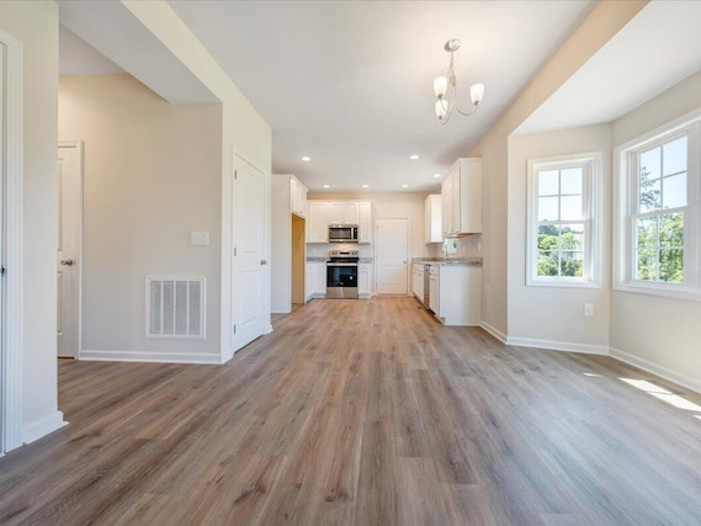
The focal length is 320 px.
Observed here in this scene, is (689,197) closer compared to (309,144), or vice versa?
(689,197)

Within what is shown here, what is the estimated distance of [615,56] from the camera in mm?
2047

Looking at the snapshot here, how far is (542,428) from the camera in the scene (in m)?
1.73

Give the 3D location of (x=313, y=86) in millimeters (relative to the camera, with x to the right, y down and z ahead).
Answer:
(-343, -1680, 3068)

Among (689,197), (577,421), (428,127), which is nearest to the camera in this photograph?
(577,421)

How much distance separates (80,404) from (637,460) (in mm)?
3133

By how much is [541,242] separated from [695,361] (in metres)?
1.58

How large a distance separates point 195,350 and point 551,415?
9.25ft

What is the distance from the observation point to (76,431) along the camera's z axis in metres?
1.79

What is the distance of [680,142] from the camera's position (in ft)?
7.91

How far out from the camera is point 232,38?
243 centimetres

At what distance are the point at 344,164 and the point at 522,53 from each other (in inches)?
135

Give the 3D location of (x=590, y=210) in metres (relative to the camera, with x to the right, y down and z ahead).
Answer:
(2.48, -0.55, 3.18)

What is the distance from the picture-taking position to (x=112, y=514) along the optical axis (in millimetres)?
1196

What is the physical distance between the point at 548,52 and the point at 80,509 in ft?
12.6

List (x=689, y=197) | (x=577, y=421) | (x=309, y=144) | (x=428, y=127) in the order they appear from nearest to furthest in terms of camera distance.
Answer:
(x=577, y=421) < (x=689, y=197) < (x=428, y=127) < (x=309, y=144)

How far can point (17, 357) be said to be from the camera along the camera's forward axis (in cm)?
165

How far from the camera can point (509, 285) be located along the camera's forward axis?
11.4ft

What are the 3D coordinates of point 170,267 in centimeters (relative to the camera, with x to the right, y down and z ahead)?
(-161, 4, 296)

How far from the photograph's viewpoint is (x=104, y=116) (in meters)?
2.98

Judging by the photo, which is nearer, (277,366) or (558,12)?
(558,12)

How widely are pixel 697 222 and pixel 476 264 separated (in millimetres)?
2334

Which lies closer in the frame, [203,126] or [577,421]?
[577,421]
